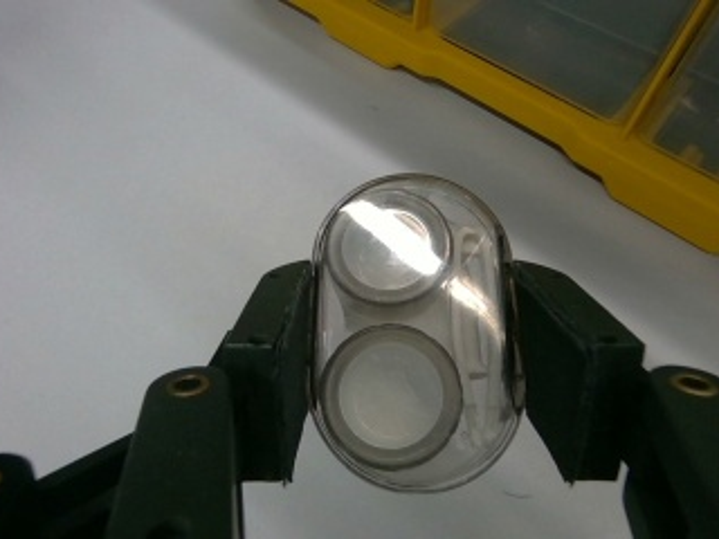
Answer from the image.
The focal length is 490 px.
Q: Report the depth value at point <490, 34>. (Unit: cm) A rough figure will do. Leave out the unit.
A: 23
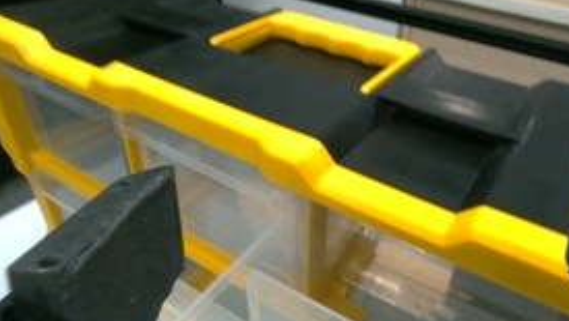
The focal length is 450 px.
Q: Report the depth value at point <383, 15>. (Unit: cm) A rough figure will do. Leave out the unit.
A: 110
